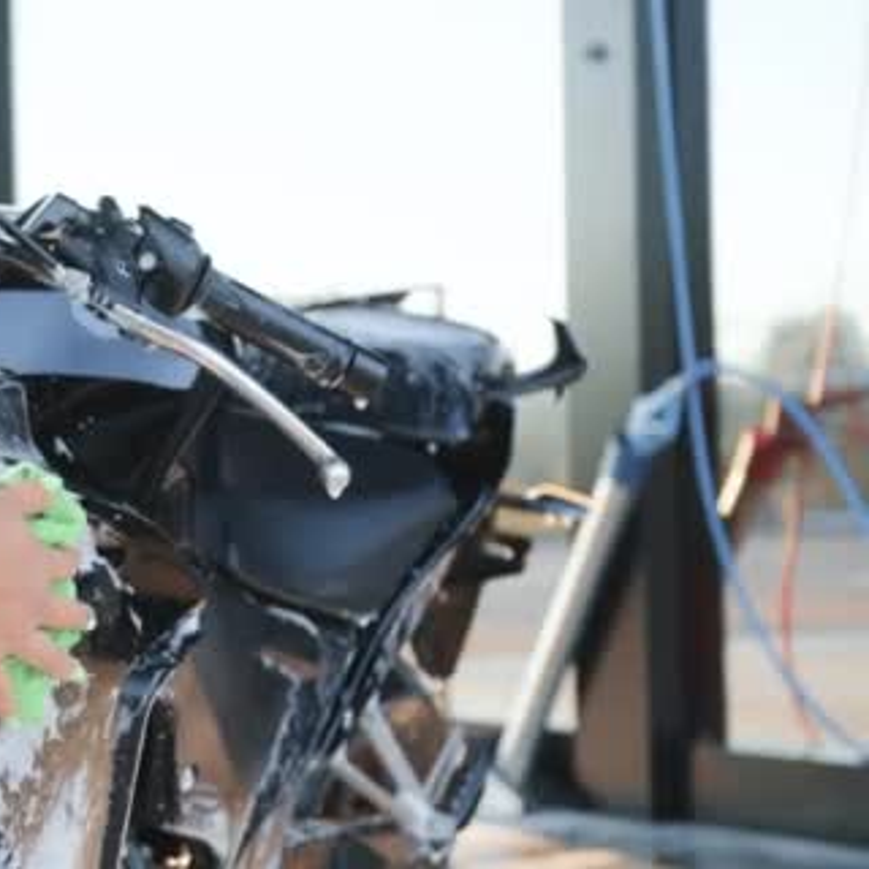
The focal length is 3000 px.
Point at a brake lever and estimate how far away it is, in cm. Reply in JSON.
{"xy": [177, 340], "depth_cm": 129.8}
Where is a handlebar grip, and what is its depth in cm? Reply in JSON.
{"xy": [291, 338], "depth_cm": 142.0}
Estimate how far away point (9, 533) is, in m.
1.198
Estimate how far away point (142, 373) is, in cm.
146.2
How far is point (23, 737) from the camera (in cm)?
128.1
